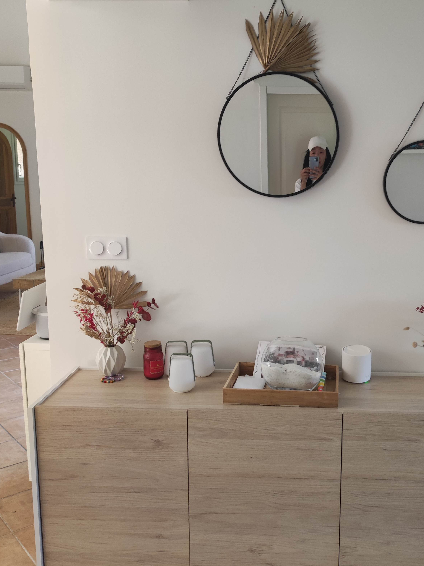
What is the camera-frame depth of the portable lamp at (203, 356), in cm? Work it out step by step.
Edges: (200, 340), (205, 376)
Real span parallel to the image plane ≈ 14.1 cm
Span in pixels = √((205 − 200)² + (376 − 340)²) = 36 px
Focal length ≈ 600 px
Depth = focal length × real span / span in pixels = 600 × 14.1 / 36 = 235.0 cm
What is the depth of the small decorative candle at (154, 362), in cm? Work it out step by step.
Edges: (153, 340), (153, 379)
Real span parallel to the image plane ≈ 15.2 cm
Span in pixels = 379 − 340 = 39 px
Depth = focal length × real span / span in pixels = 600 × 15.2 / 39 = 233.8 cm
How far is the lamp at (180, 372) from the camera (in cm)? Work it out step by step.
Edges: (181, 352), (181, 392)
Real span parallel to the image plane ≈ 14.2 cm
Span in pixels = 392 − 352 = 40 px
Depth = focal length × real span / span in pixels = 600 × 14.2 / 40 = 213.0 cm
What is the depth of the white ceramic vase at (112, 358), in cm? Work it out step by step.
Edges: (111, 346), (111, 376)
Real span parallel to the image plane ≈ 11.5 cm
Span in pixels = 376 − 346 = 30 px
Depth = focal length × real span / span in pixels = 600 × 11.5 / 30 = 230.0 cm
